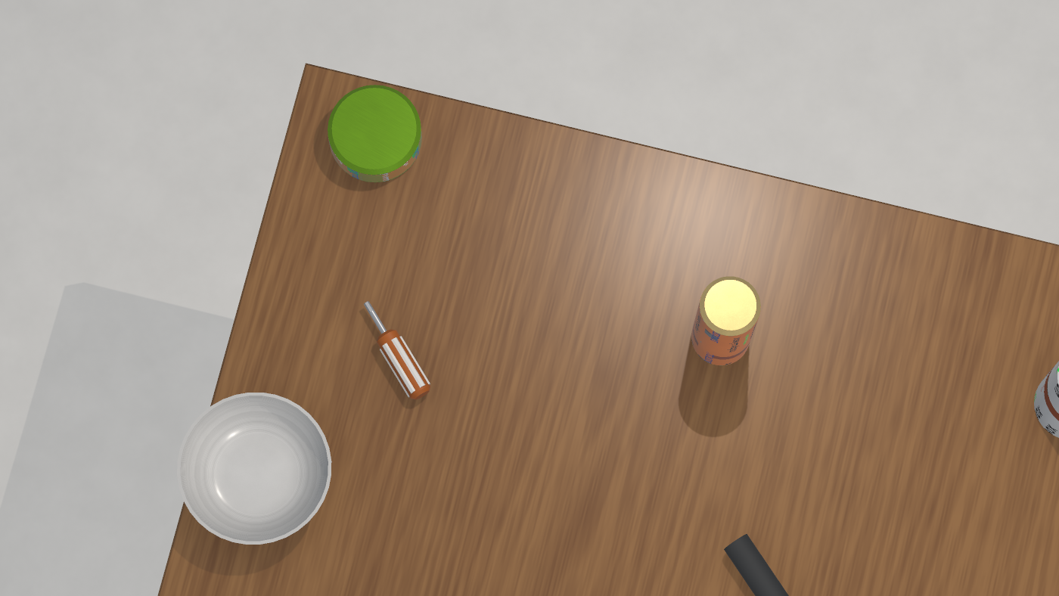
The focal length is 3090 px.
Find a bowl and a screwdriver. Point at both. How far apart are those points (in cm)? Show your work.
Bowl: at (254, 468), depth: about 277.0 cm
Screwdriver: at (400, 359), depth: about 277.5 cm
Gap across the image: about 16.3 cm
Depth gap = 277.5 - 277.0 = 0.5 cm
Total distance = sqrt(gap across the image^2 + depth gap^2) = sqrt(16.3^2 + 0.5^2) = 16.3 cm
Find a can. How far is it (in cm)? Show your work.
Position in the image: (374, 133)
Edges: (363, 86), (386, 180)
Size in the image = sqrt((386 - 363)^2 + (180 - 86)^2) = 97 px
Real size: about 9.0 cm
Distance = focal length * real size / size in the image = 3090 * 9.0 / 97 = 286.7 cm
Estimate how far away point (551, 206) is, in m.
2.830
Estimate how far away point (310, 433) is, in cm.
275.8
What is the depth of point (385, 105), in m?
2.814
